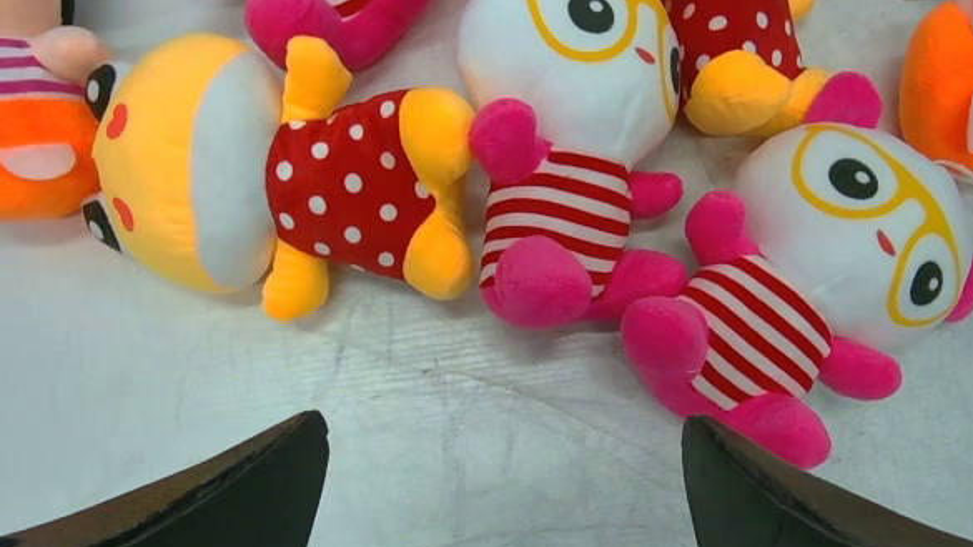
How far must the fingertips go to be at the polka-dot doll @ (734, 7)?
262mm
